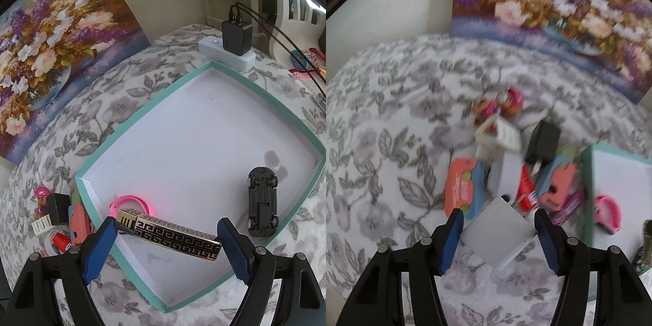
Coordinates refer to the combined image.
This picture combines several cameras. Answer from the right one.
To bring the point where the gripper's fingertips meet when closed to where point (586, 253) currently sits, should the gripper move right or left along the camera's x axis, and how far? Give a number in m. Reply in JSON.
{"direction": "right", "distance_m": 0.041}

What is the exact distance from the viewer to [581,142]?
0.221 meters

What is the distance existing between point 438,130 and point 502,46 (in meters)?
0.280

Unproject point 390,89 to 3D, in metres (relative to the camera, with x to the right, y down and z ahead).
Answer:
(-0.201, -0.151, 0.241)

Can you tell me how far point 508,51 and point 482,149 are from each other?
0.279 meters

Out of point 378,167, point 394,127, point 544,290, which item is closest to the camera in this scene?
point 544,290

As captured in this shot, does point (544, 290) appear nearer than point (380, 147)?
Yes

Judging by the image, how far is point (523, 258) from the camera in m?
0.161

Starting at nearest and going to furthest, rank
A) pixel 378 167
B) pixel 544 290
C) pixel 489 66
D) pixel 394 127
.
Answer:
pixel 544 290 → pixel 378 167 → pixel 394 127 → pixel 489 66

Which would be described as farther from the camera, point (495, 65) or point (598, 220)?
point (495, 65)

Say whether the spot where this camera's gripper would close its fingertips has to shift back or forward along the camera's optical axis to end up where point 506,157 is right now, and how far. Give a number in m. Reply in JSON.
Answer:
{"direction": "forward", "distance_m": 0.030}

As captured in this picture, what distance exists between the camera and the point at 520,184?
164mm

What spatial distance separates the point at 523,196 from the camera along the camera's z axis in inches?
6.44

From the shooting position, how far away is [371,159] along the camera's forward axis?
0.624 ft

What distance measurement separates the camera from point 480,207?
0.551 feet

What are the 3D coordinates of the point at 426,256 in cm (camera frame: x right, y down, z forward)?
(-3.2, 4.6, 6.2)

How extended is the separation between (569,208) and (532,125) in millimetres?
132

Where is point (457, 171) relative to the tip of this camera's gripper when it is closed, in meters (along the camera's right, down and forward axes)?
(-0.043, -0.034, 0.044)

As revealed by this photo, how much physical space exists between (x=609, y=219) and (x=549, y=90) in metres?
0.253

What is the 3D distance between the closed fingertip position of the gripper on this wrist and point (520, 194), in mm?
45

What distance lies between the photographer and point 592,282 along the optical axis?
14.2 centimetres

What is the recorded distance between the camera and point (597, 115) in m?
0.248

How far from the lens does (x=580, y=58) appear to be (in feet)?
0.913

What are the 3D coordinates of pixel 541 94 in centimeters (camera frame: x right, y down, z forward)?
(9.3, -12.5, 24.8)

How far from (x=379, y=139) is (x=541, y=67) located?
0.351 meters

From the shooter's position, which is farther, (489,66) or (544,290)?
(489,66)

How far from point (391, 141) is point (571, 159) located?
0.269 meters
